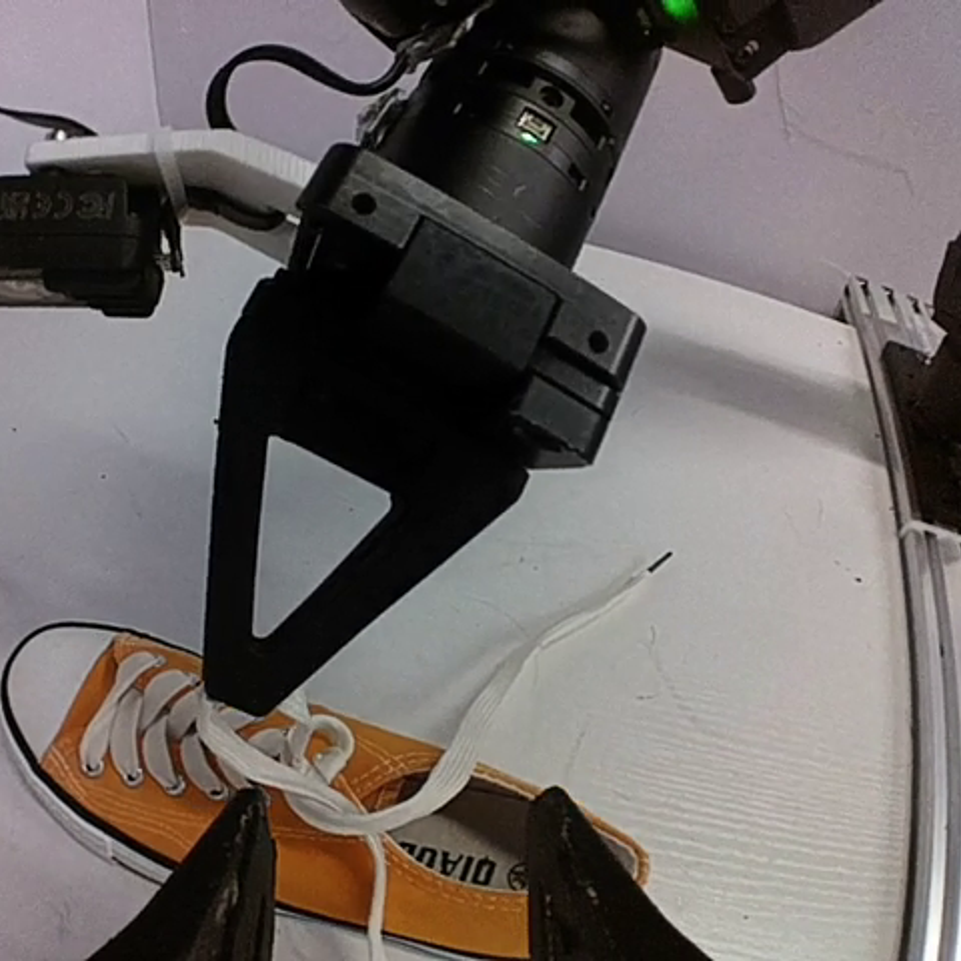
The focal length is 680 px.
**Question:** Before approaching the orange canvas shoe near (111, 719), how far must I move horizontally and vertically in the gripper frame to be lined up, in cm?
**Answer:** Go 10.5 centimeters left and 8.5 centimeters down.

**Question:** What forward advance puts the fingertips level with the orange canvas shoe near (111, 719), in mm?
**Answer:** 93 millimeters from the fingertips.

